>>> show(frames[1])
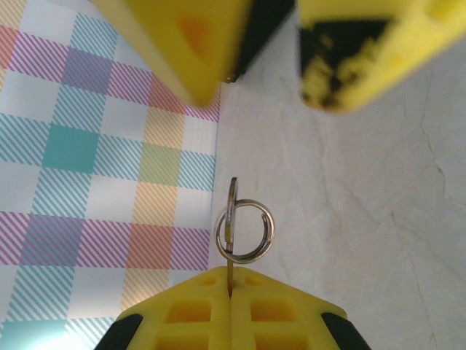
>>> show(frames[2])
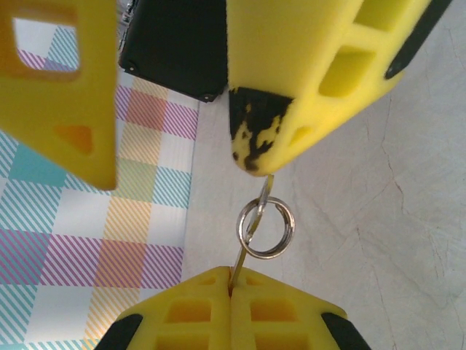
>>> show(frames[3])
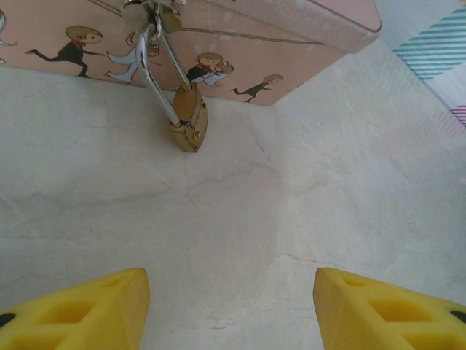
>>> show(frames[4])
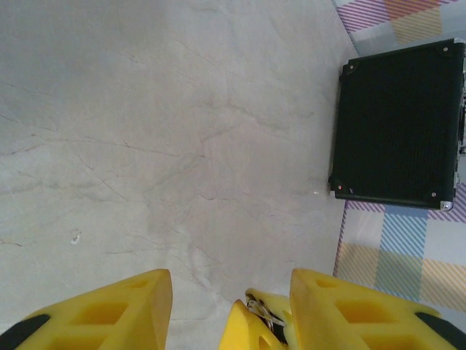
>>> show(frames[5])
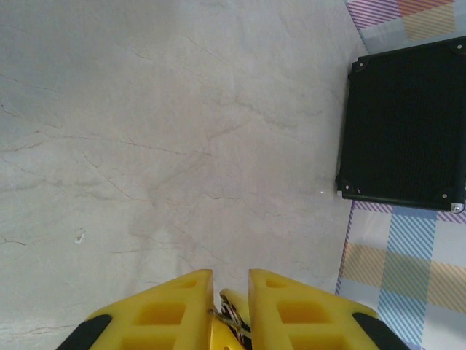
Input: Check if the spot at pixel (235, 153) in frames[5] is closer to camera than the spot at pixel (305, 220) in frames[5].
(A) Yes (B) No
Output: (A) Yes
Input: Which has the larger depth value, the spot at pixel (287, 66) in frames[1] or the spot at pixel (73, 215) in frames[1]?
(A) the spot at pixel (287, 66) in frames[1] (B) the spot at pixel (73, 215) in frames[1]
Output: (B) the spot at pixel (73, 215) in frames[1]
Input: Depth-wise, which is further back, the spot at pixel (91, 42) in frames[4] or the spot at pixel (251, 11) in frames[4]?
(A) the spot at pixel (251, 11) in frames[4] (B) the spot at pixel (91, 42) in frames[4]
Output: (A) the spot at pixel (251, 11) in frames[4]
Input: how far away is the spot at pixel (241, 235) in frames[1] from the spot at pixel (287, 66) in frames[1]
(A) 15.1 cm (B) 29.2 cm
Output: (B) 29.2 cm
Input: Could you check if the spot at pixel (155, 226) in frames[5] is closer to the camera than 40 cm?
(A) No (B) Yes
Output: (B) Yes
